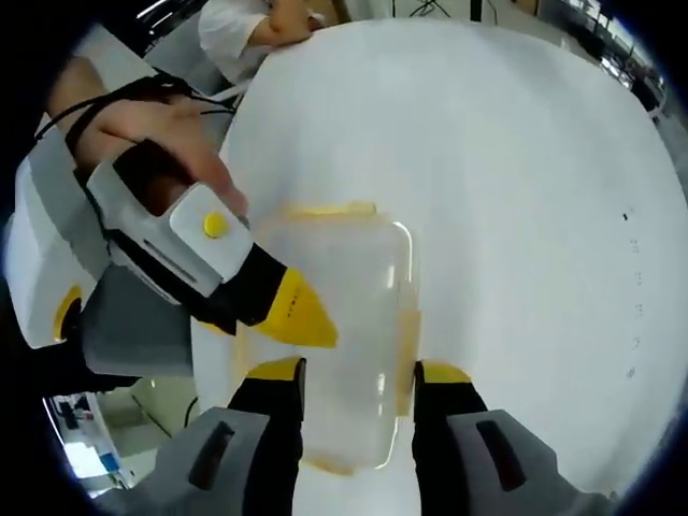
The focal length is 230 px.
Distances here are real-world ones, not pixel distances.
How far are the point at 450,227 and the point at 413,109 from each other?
150 millimetres

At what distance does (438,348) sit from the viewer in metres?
0.170

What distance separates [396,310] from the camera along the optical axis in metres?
0.184

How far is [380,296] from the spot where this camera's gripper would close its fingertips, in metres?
0.068

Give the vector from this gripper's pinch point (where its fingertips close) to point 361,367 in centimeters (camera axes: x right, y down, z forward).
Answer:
(-0.3, 3.5, 5.5)

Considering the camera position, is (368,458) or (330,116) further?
(330,116)

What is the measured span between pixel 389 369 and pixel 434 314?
0.060 m

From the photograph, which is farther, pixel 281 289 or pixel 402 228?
pixel 402 228

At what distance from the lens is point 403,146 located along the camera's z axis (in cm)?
20.7

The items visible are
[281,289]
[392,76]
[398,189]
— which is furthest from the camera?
[392,76]

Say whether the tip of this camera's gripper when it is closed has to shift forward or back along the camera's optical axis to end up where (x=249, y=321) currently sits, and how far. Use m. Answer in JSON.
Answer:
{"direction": "back", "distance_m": 0.054}

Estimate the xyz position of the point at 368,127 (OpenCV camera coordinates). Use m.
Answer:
(0.018, -0.149, 0.221)

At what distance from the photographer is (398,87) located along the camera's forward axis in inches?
8.81

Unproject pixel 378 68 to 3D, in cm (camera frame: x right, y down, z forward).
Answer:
(3.9, -28.1, 24.0)

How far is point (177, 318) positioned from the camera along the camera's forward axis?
250mm

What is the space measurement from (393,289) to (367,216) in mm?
70

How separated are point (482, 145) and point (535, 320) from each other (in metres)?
0.180

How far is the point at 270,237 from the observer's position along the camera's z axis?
22.8 cm

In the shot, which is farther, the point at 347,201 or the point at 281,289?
the point at 347,201

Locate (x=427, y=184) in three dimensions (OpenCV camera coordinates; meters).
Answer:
(0.070, -0.072, 0.195)

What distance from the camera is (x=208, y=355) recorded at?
229 mm

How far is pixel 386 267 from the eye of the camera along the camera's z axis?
0.192m

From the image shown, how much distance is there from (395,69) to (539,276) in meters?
0.316

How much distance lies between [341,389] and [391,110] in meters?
0.298

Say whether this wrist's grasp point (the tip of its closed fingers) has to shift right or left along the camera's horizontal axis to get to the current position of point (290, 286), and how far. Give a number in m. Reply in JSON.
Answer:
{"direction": "left", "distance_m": 0.032}

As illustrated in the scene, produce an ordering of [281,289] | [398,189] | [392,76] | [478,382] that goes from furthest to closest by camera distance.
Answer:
[392,76] > [398,189] > [478,382] > [281,289]

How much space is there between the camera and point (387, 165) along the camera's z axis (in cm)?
20.7
